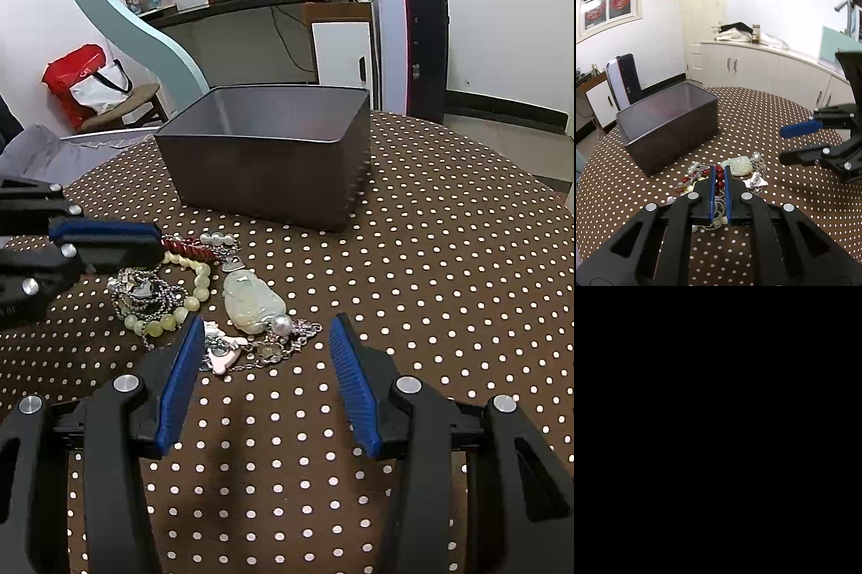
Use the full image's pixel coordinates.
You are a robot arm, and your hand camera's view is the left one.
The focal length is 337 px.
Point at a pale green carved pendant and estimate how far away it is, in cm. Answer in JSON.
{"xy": [248, 299], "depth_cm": 18.2}
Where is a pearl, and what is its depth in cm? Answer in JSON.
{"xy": [283, 326], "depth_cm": 16.5}
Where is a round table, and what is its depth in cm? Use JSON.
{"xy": [457, 295], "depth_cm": 16.8}
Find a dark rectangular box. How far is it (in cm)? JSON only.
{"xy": [266, 176], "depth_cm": 21.2}
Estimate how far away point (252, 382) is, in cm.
15.6
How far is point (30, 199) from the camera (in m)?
0.159
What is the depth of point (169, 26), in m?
1.615
